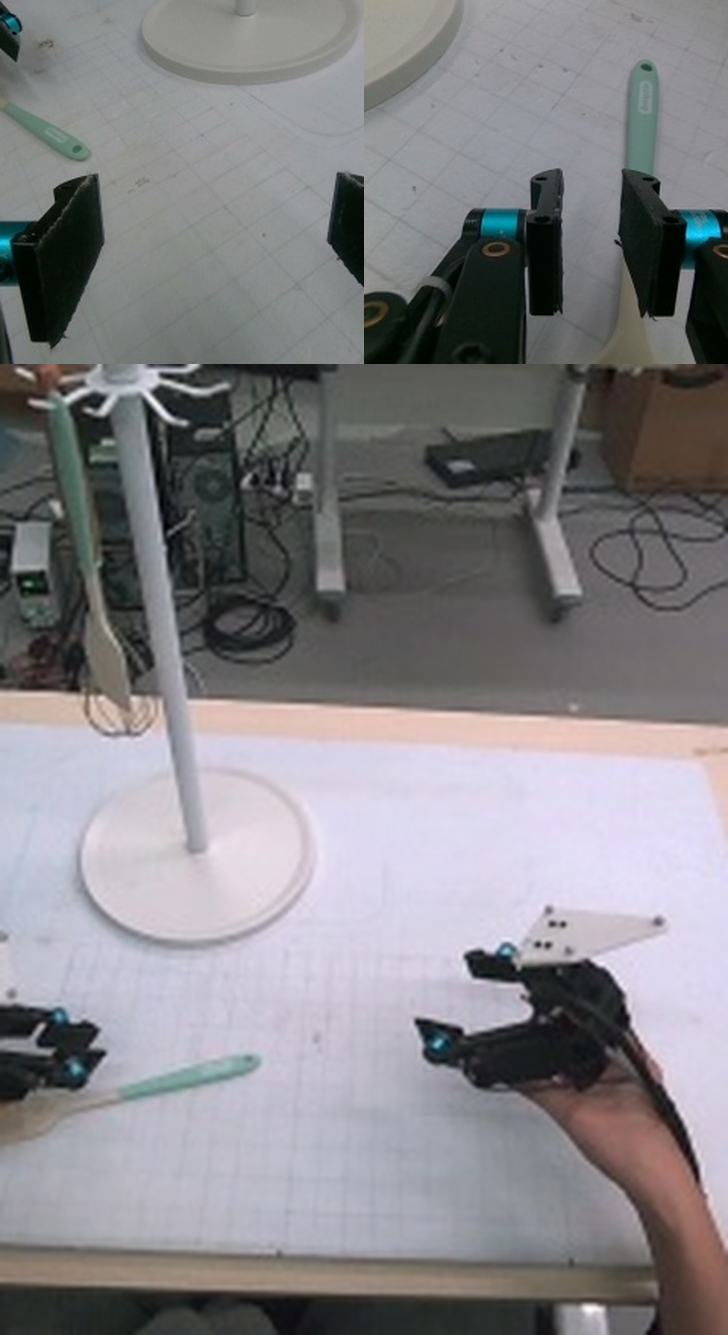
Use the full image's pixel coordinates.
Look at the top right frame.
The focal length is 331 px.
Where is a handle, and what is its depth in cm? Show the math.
Position in the image: (643, 114)
Endpoints: (626, 115), (658, 116)
Size in the image = sqrt((658 - 626)**2 + (116 - 115)**2) = 32 px
Physical size ~ 1.6 cm
Distance = focal length * physical size / size in the image = 331 * 1.6 / 32 = 16.6 cm
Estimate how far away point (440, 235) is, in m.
0.133
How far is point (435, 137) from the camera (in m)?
0.157
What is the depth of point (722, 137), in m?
0.174
